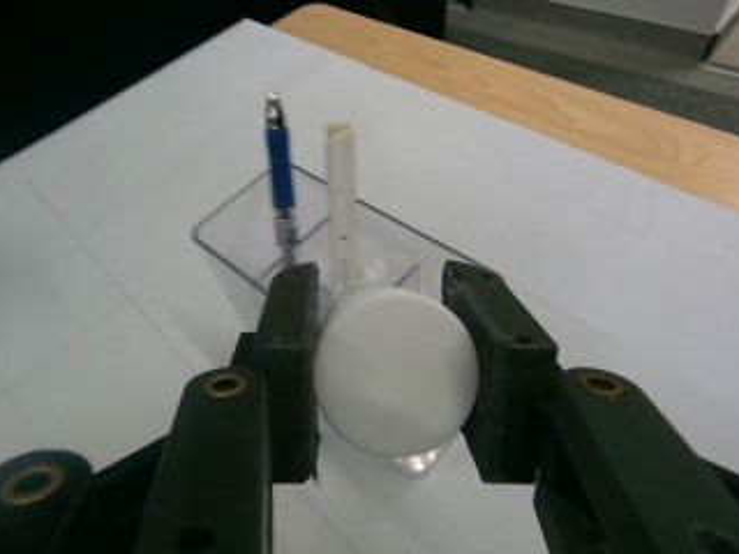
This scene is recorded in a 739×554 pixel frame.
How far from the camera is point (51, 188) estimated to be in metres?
0.419

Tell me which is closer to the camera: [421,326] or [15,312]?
[421,326]

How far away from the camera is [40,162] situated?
0.442m

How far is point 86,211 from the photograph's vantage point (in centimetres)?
39.6

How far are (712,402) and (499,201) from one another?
0.168 metres

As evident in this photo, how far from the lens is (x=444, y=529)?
23.1 centimetres

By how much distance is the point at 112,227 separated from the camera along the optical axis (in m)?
0.380

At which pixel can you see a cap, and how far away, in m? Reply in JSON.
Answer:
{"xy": [396, 370], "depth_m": 0.084}

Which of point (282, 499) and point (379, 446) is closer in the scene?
point (379, 446)

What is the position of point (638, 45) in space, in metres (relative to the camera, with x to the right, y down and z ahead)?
(0.790, -0.685, 1.527)

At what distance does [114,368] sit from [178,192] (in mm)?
157

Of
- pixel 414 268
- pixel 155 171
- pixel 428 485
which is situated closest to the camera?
pixel 414 268

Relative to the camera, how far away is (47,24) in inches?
27.07

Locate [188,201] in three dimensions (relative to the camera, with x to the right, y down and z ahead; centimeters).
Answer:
(-14.4, -6.0, 38.9)

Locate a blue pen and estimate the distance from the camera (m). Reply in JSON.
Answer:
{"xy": [278, 174], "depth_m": 0.239}

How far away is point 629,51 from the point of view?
60.52 inches

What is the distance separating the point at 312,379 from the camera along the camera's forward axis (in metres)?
0.079

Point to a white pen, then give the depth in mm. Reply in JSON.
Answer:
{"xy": [342, 201], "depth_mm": 218}

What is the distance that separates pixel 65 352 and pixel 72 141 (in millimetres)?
244

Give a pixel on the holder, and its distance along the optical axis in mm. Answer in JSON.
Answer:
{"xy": [245, 231], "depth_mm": 244}

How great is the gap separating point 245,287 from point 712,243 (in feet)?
0.906
